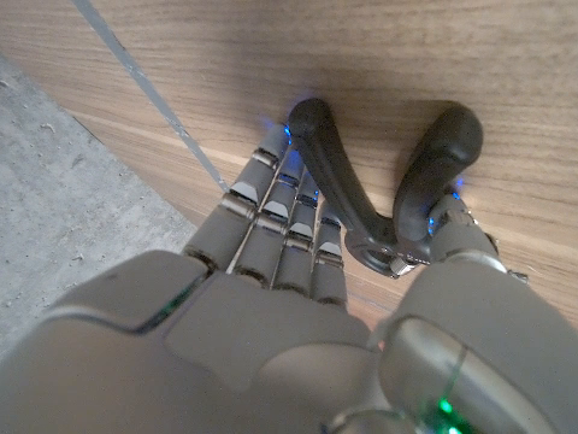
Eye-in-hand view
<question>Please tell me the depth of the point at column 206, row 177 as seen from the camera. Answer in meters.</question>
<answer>0.297 meters</answer>
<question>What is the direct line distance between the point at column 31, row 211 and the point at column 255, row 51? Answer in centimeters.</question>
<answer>37.6 centimeters</answer>
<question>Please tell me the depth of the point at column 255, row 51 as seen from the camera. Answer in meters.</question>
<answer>0.128 meters</answer>
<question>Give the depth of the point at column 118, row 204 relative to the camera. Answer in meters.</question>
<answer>0.435 meters</answer>
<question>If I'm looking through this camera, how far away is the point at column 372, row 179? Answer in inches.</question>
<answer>6.2 inches</answer>
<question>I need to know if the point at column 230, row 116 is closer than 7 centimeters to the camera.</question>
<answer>no</answer>
